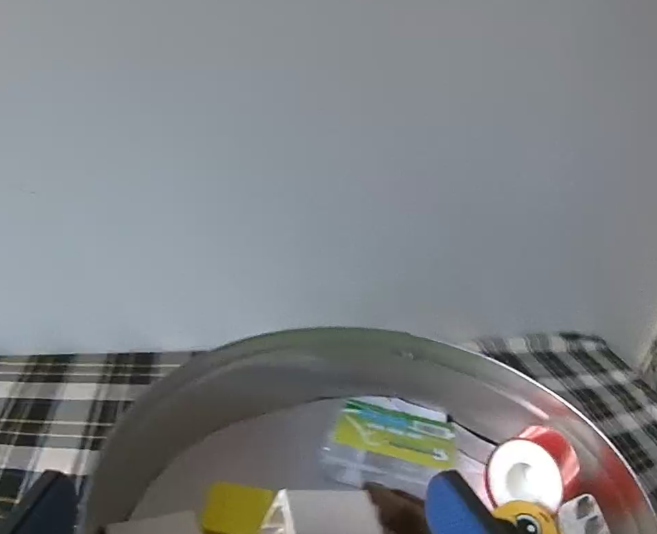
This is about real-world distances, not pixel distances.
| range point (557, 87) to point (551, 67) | 2.1 centimetres |
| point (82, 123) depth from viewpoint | 25.1 centimetres |
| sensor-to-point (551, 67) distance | 33.3 centimetres |
